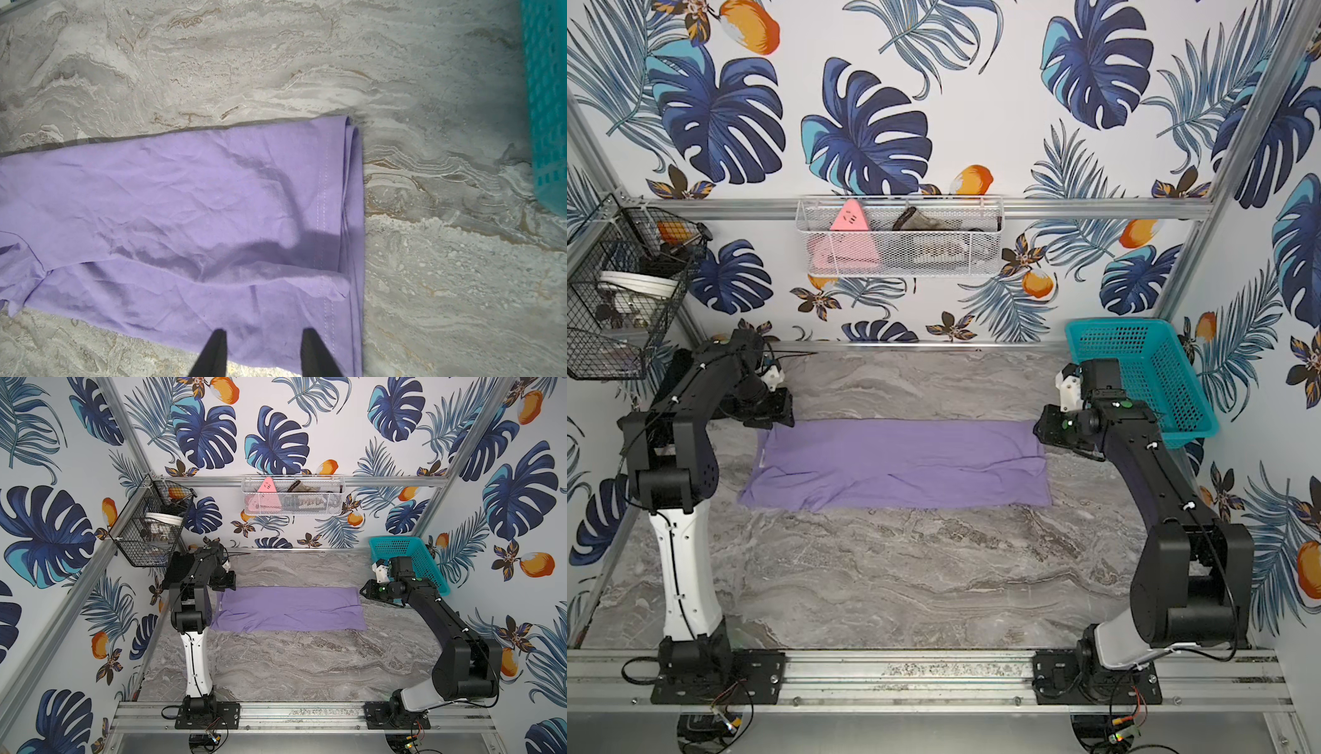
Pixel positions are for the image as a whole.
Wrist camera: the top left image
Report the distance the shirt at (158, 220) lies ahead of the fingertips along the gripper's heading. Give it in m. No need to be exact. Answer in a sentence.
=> Projected onto the approach axis, the distance from the fingertips to the shirt at (158, 220) comes to 0.20 m.
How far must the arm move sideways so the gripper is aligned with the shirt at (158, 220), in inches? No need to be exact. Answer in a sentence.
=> The left-right offset of the shirt at (158, 220) with respect to the end effector is 5 in left.
